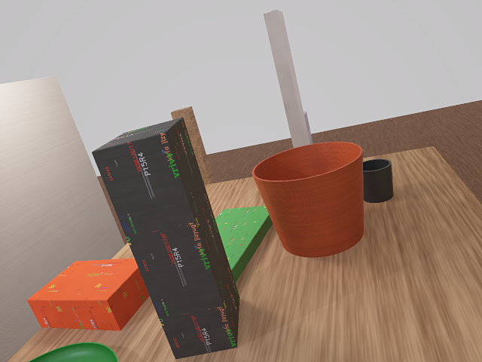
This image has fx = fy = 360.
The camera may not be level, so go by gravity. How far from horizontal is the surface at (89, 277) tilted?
0 deg.
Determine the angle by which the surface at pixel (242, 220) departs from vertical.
90 deg.
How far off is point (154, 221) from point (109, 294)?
0.184 m.
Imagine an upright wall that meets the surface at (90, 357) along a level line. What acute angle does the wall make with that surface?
60 deg.
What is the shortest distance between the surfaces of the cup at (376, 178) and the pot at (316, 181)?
0.046 m.
